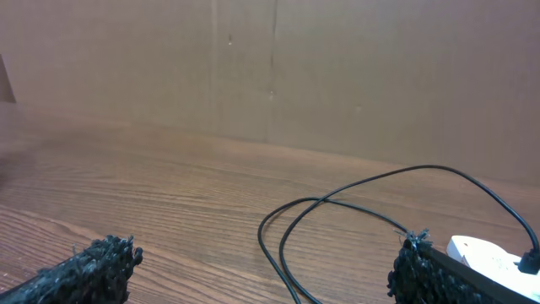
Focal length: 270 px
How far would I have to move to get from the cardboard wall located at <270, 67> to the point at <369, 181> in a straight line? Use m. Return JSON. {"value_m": 0.312}
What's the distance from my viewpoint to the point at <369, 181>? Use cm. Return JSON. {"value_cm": 51.5}
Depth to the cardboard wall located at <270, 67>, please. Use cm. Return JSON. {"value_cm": 59.5}
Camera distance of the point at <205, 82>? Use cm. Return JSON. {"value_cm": 64.9}
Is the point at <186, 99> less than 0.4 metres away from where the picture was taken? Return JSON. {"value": false}
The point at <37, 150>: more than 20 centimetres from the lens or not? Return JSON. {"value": true}
